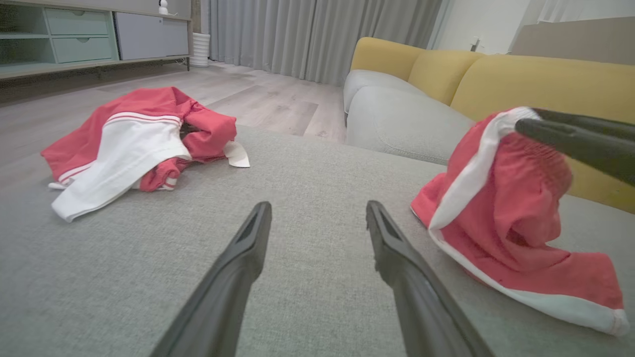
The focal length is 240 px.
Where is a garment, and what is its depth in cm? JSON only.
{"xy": [486, 206], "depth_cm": 19.0}
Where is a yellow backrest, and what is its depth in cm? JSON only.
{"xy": [578, 87], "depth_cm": 70.4}
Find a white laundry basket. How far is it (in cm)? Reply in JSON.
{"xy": [201, 38], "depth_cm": 270.4}
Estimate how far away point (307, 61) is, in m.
3.433
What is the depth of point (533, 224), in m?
0.171
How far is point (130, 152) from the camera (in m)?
0.234
